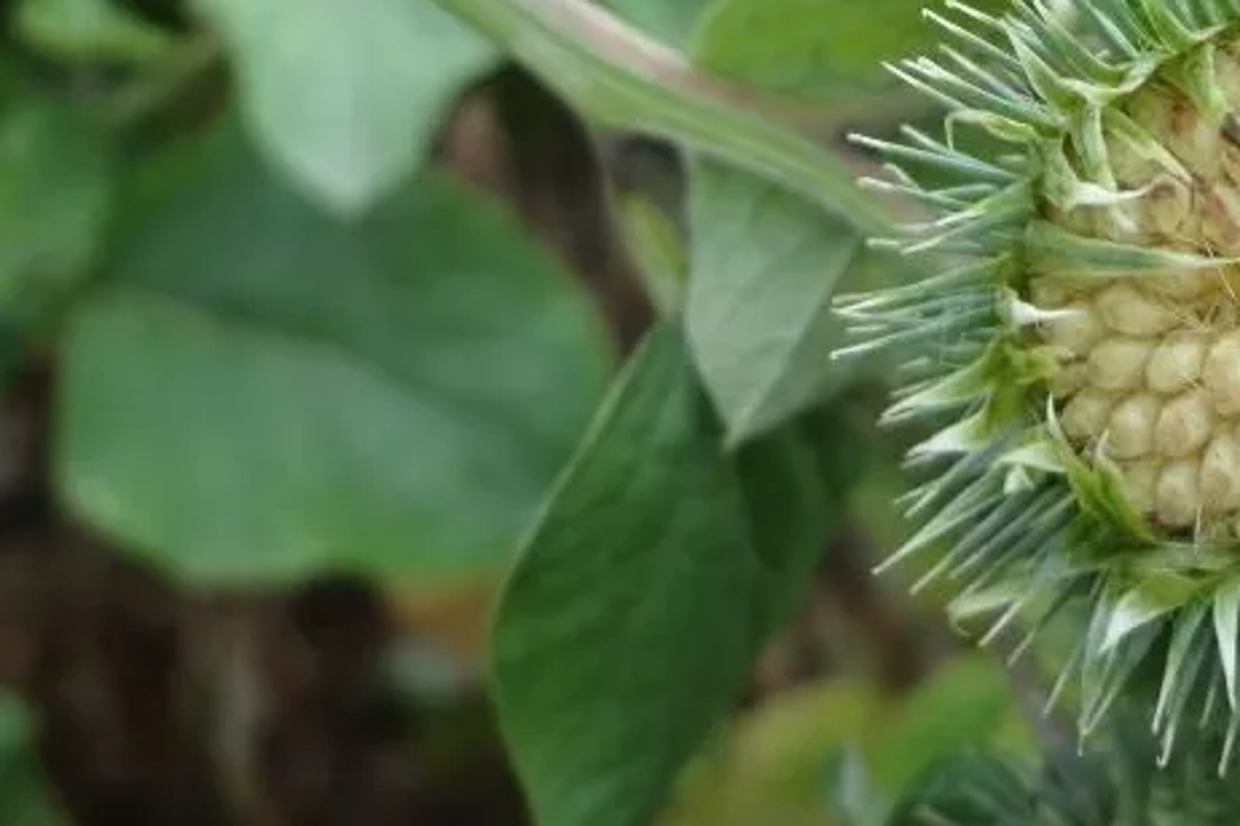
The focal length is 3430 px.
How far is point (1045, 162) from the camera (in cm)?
13.1
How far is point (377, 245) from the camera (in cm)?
22.6
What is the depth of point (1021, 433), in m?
0.13
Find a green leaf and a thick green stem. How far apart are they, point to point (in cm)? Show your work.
Green leaf: at (320, 376), depth ≈ 22.1 cm
Thick green stem: at (508, 4), depth ≈ 15.6 cm
Difference in the image plane ≈ 3.3 cm
Depth difference = 22.1 − 15.6 = 6.5 cm
Straight-line distance = √(difference in the image plane² + depth difference²) = √(3.3² + 6.5²) = 7.3 cm
